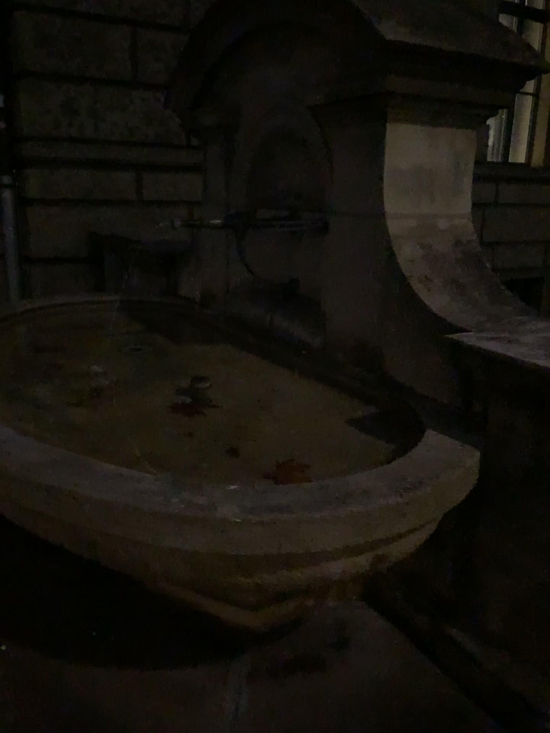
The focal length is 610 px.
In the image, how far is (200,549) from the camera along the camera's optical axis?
1304 mm

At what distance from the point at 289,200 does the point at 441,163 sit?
0.78 metres

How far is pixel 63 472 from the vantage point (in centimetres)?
143

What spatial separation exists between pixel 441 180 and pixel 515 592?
136cm

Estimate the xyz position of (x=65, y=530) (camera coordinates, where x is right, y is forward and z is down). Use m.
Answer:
(-0.52, 1.53, 0.43)

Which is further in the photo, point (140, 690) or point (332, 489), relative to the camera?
point (140, 690)

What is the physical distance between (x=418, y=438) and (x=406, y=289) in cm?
48

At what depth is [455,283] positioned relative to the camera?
2047 mm

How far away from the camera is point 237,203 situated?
3057 mm

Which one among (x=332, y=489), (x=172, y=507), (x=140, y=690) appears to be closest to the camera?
(x=172, y=507)

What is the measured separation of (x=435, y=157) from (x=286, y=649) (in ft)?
5.66

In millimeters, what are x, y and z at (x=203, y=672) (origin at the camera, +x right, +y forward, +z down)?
(-215, 1866, 959)

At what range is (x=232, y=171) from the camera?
303 centimetres

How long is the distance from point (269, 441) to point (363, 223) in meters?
1.33

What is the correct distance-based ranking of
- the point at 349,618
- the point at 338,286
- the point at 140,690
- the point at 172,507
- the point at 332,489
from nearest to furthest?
the point at 172,507 < the point at 332,489 < the point at 140,690 < the point at 349,618 < the point at 338,286

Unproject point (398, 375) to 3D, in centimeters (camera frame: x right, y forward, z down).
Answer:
(42, 207, 6)

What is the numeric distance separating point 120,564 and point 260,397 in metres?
1.66

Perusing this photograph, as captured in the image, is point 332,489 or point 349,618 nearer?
point 332,489

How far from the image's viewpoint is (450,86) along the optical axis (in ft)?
6.36

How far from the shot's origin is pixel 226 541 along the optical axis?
128 centimetres

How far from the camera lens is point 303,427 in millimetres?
2738

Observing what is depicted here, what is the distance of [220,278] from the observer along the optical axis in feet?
11.0
